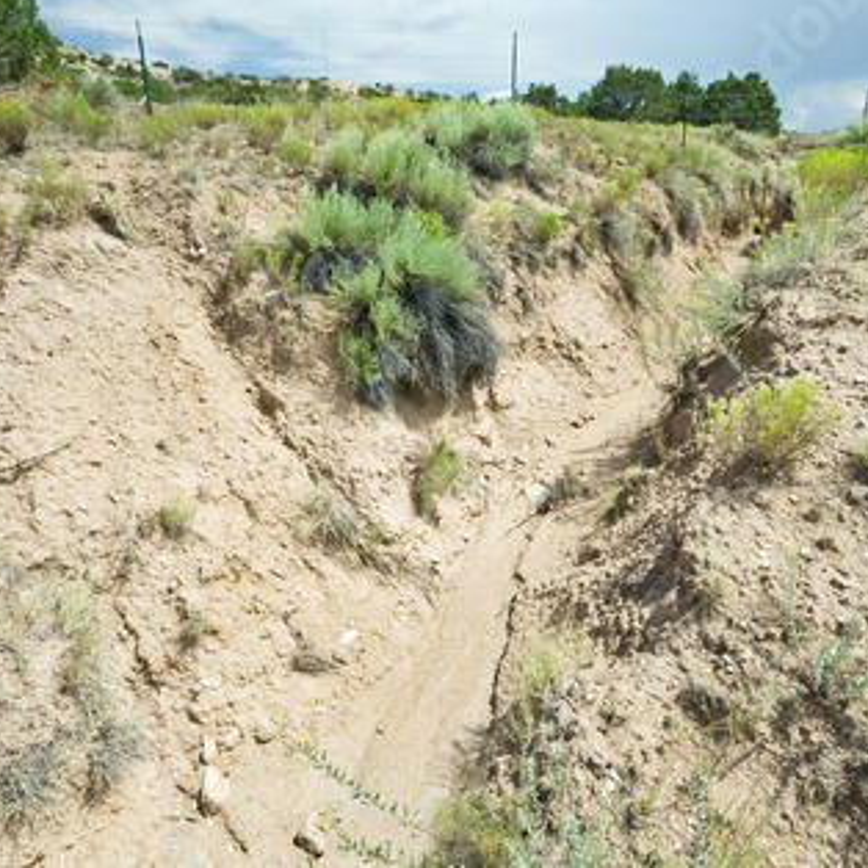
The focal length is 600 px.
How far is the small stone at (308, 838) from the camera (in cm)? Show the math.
Edges: (315, 812), (315, 858)
Physical size ≈ 24.6 cm
Apparent size = 858 − 812 = 46 px
Depth = focal length × physical size ÷ apparent size = 600 × 24.6 ÷ 46 = 320.9 cm
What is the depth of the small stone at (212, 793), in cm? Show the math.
Edges: (216, 766), (208, 816)
Physical size ≈ 27.4 cm
Apparent size = √((216 − 208)² + (816 − 766)²) = 51 px
Depth = focal length × physical size ÷ apparent size = 600 × 27.4 ÷ 51 = 322.4 cm
